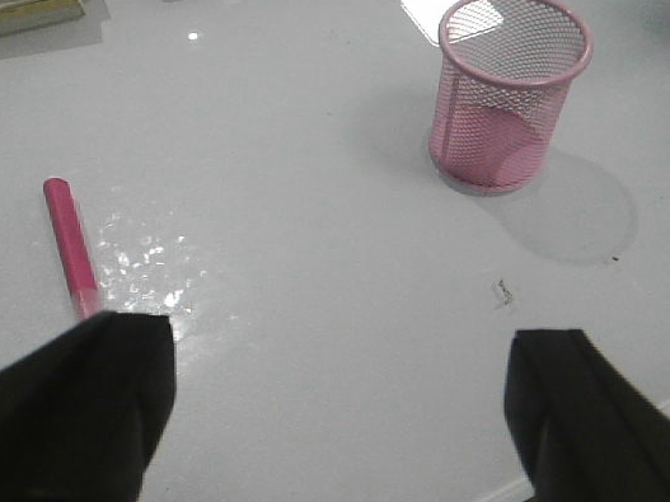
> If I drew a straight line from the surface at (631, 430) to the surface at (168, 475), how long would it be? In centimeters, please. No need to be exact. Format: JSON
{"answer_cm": 28}
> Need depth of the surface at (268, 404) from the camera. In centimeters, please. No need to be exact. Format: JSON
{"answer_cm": 34}
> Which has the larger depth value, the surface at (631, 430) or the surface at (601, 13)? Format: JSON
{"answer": "surface at (601, 13)"}
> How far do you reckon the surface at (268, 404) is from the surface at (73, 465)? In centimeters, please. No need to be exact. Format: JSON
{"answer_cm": 27}
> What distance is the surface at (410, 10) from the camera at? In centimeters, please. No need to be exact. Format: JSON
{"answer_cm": 53}
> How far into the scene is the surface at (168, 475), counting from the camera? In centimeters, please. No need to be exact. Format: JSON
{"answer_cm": 32}
